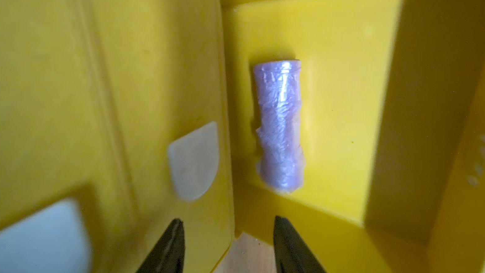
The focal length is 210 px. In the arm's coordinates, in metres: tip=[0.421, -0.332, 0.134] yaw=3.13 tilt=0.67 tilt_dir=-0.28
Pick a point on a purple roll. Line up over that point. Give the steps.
Purple roll: pixel (281, 166)
Spot straight below the gripper: (294, 150)
Error right in the picture ~ -0.008 m
Error up in the picture ~ -0.014 m
Picture right, in the arm's axes = (cos(yaw), sin(yaw)) = (cos(3.13), sin(3.13)) = (-1.000, 0.012)
Picture up, in the arm's axes = (-sin(yaw), cos(yaw)) = (-0.012, -1.000)
Move = error right * picture right + error up * picture up = -0.008 * (-1.000, 0.012) + (-0.014) * (-0.012, -1.000) = (0.008, 0.014) m
Target = tip + move = (0.421, -0.332) + (0.008, 0.014) = (0.429, -0.318) m
Distance to move = sqrt(0.008**2 + 0.014**2) = 0.016 m
Lined up to begin with (within 0.02 m)? 0.016 < 0.02, so yes
